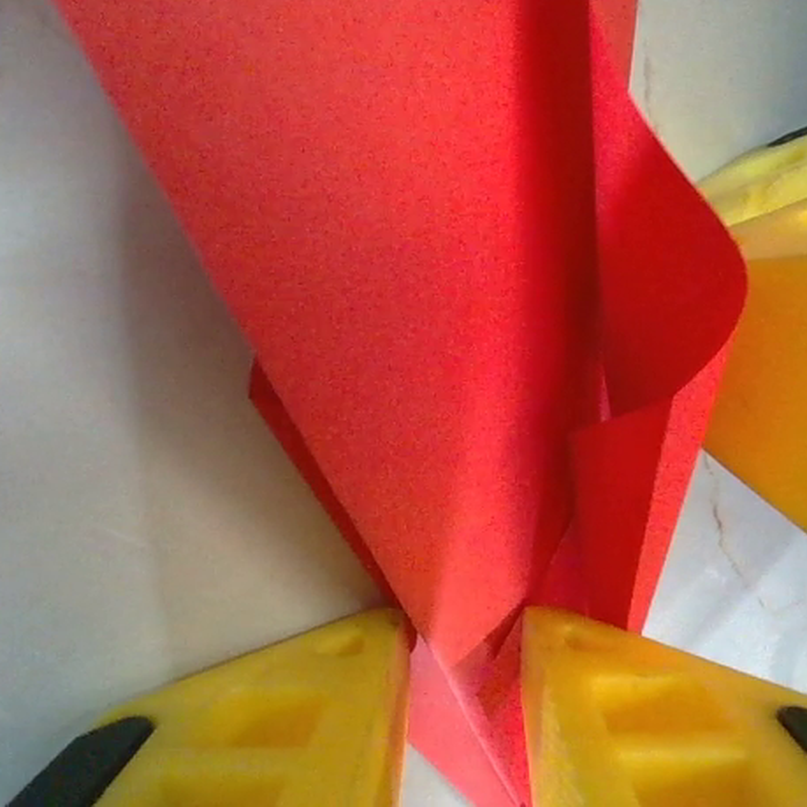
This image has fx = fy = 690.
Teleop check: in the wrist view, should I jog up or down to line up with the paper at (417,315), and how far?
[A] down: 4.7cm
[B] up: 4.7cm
B
